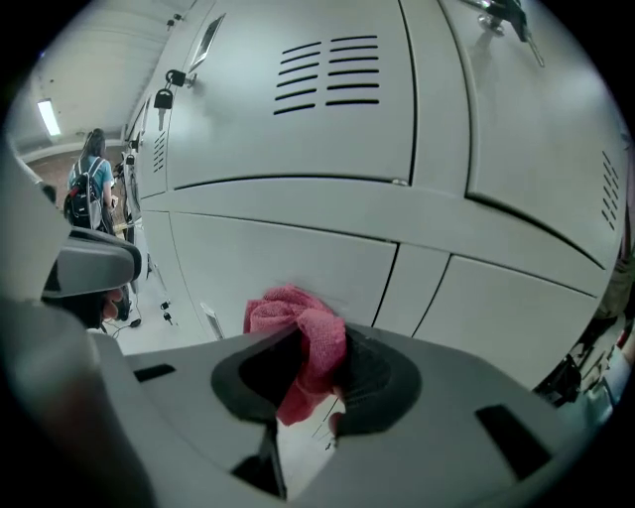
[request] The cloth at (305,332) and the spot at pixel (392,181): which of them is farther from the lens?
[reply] I think the cloth at (305,332).
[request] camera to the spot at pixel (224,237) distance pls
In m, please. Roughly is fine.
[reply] That's 0.13 m.
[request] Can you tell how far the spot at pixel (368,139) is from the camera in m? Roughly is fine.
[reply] It's 0.07 m away.
